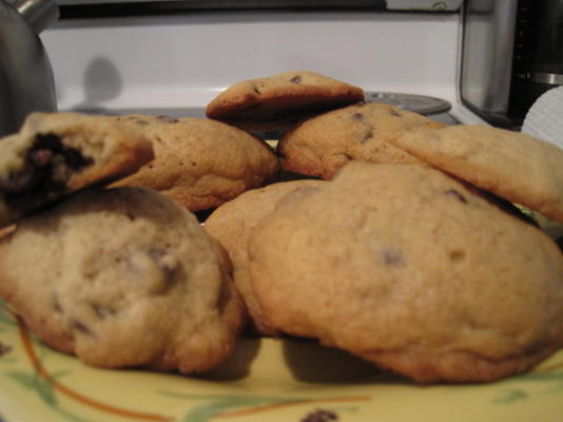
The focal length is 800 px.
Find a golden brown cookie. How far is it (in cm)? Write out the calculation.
Position in the image: (200, 159)
Edge pixels: (116, 117), (276, 172)
Apparent size = √((276 − 116)² + (172 − 117)²) = 169 px
Real size ≈ 6.3 cm
Distance from the camera = focal length × real size / apparent size = 800 × 6.3 / 169 = 29.8 cm
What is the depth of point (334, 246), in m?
0.232
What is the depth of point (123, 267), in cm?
23.3
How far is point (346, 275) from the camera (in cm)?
22.8
